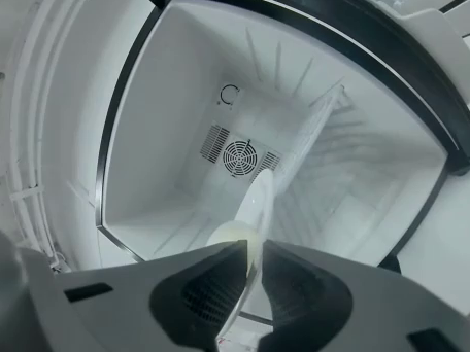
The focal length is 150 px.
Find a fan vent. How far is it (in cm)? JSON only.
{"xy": [237, 154], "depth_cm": 35.5}
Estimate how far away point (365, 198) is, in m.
0.250
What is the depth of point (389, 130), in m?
0.180
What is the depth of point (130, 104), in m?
0.163
